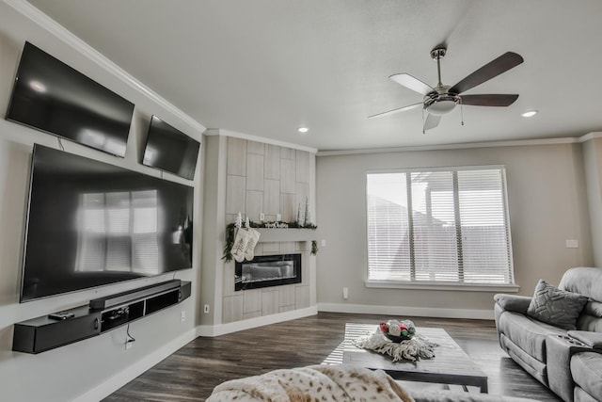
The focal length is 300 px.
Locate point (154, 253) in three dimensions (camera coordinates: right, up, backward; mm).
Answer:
(-1484, -535, -3027)

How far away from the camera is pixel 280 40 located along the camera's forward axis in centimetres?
229

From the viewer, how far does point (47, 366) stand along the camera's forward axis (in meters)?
2.04

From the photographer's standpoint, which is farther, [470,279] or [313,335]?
[470,279]

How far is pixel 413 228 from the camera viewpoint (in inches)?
198

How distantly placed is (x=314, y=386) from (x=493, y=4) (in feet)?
7.91

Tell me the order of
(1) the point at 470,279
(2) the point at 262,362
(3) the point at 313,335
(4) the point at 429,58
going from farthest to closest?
1. (1) the point at 470,279
2. (3) the point at 313,335
3. (2) the point at 262,362
4. (4) the point at 429,58

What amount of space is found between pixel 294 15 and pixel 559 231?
5003 millimetres

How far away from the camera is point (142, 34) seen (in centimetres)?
222

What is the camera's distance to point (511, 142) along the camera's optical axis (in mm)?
4789

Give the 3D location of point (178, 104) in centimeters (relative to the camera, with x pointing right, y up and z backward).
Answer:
(-142, 111, -346)

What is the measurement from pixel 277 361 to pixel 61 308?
2.01 meters

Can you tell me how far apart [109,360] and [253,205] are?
8.18 ft

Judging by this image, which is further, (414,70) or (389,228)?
(389,228)

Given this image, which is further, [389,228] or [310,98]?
[389,228]

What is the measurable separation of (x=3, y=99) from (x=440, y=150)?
5300 mm

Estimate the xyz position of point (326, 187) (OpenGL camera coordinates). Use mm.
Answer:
(467, 238, -5387)

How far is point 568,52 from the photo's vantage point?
243cm

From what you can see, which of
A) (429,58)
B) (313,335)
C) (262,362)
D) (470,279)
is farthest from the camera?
(470,279)

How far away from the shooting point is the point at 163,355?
325 centimetres

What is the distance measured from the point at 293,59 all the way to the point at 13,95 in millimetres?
1921

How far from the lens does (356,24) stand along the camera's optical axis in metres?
2.11

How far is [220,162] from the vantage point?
427cm
